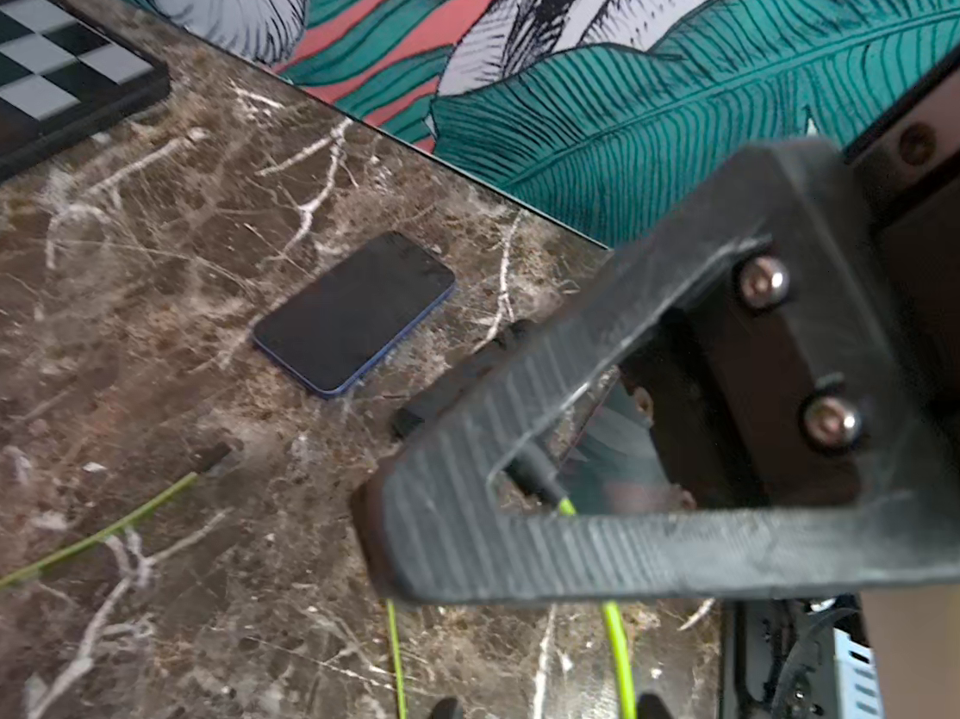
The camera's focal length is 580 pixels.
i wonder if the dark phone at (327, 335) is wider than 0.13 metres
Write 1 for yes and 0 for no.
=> 0
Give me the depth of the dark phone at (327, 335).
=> 396 millimetres
